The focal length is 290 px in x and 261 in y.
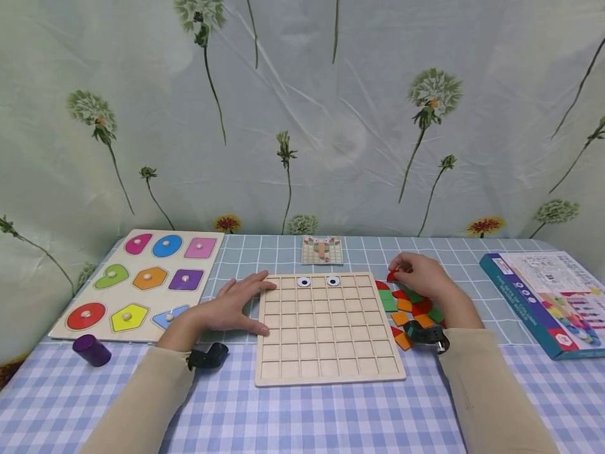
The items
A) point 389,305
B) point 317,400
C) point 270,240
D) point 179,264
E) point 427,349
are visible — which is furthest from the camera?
point 270,240

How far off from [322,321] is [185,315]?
0.23 m

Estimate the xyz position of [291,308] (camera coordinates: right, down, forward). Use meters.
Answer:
(-0.020, 0.162, 0.530)

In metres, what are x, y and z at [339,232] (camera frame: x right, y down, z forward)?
(0.091, 0.015, 0.724)

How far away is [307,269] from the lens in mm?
612

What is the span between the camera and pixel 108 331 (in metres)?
0.48

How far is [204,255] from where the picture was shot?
634 mm

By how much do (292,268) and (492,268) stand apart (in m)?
0.40

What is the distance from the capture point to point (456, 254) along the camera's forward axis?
653mm

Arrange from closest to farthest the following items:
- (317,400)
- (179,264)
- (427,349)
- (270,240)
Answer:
(317,400), (427,349), (179,264), (270,240)

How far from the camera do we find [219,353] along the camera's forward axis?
45.3 cm

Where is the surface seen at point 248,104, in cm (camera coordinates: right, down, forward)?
(-9.7, -24.4, 52.8)

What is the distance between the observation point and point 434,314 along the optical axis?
52.3 centimetres

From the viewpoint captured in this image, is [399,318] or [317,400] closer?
[317,400]

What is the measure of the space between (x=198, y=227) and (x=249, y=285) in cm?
28.4

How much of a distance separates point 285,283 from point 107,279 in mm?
351

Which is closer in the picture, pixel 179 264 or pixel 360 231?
pixel 179 264

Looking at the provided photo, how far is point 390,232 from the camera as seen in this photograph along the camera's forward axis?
0.71m

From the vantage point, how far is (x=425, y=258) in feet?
1.71

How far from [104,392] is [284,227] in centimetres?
46.2

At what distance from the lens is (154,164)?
1.999ft

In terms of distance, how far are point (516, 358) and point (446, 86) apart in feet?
1.64
